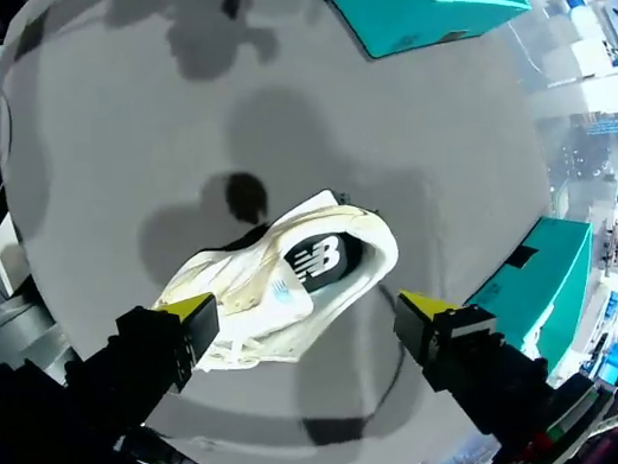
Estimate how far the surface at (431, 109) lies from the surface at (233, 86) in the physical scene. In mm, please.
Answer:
259 mm
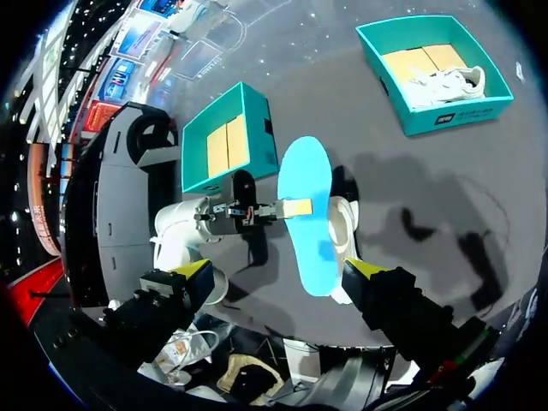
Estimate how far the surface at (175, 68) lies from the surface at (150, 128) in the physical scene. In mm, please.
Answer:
2772 mm
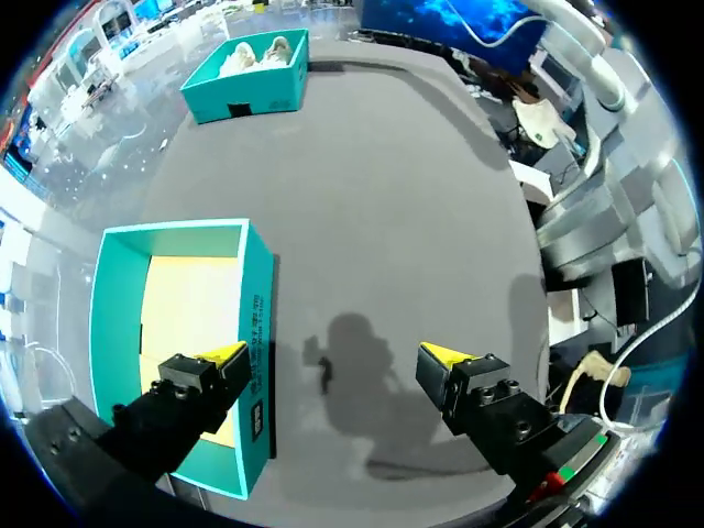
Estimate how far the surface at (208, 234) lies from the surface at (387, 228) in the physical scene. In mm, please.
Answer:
300 mm
